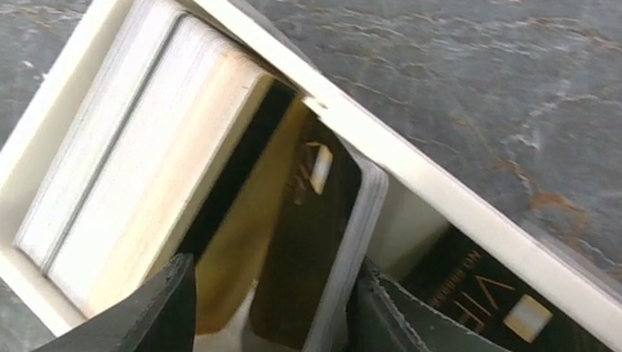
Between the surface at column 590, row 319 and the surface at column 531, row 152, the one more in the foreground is the surface at column 590, row 319.
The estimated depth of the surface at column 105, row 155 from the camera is 149 millimetres.
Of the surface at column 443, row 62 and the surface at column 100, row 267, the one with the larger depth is the surface at column 443, row 62.
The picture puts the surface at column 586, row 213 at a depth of 169 millimetres.
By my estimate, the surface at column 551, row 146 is 172 millimetres from the camera.
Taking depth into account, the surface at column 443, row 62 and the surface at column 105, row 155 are 107 millimetres apart.
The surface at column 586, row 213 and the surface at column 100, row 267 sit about 141 millimetres from each other.
